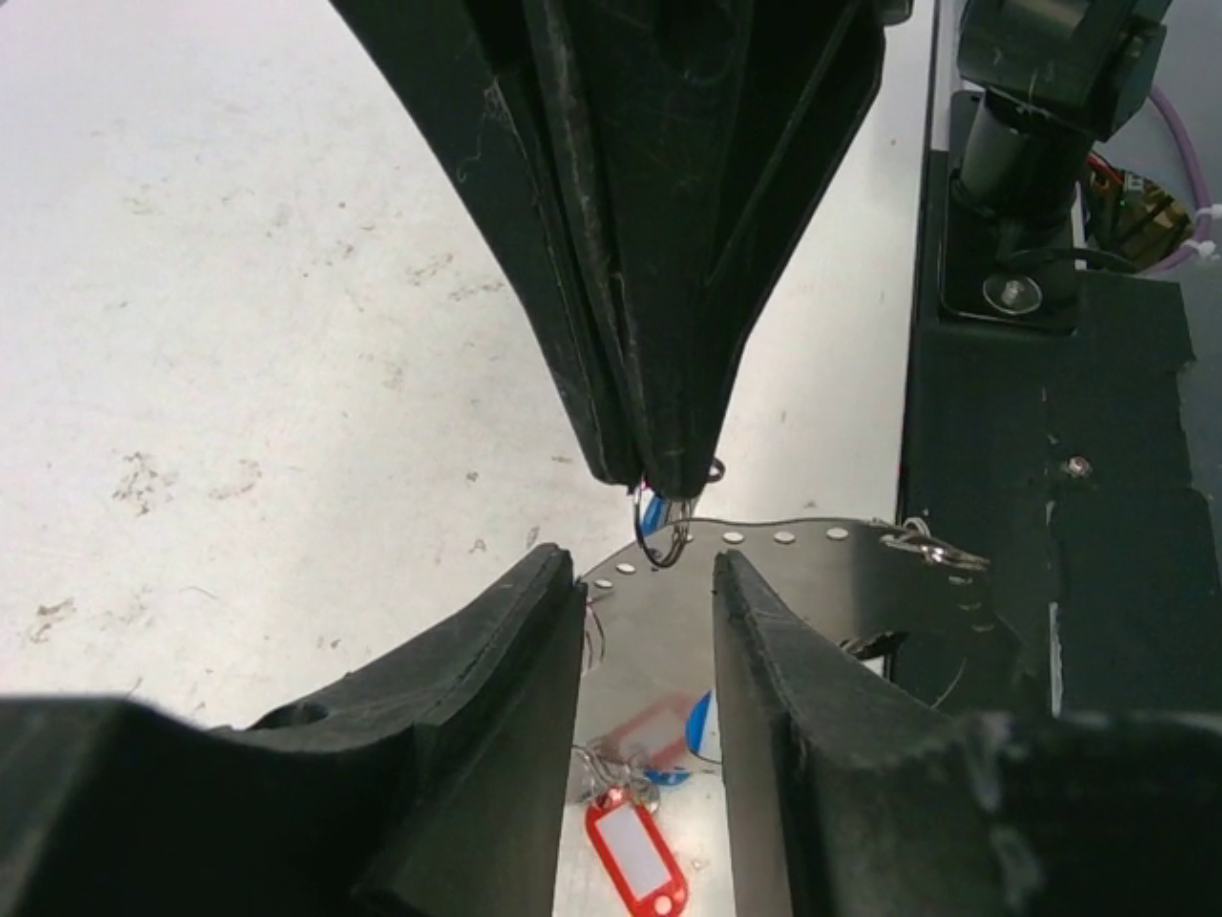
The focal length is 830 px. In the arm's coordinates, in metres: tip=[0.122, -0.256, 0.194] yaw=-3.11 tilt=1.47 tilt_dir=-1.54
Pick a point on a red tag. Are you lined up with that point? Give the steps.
Red tag: pixel (625, 839)
Spot straight below the gripper: (659, 797)
Gap right in the picture ≈ -0.011 m
Gap up in the picture ≈ -0.015 m
Picture right, in the arm's axes = (cos(yaw), sin(yaw)) = (cos(-3.11), sin(-3.11)) = (-1.000, -0.032)
Picture up, in the arm's axes = (-sin(yaw), cos(yaw)) = (0.032, -1.000)
Move = gap right × picture right + gap up × picture up = -0.011 × (-1.000, -0.032) + (-0.015) × (0.032, -1.000) = (0.011, 0.015) m
New position = tip + move = (0.122, -0.256) + (0.011, 0.015) = (0.133, -0.241) m
Length of the move = √(0.011² + 0.015²) = 0.019 m
Lined up (within 0.02 m)? 0.019 < 0.02, so yes
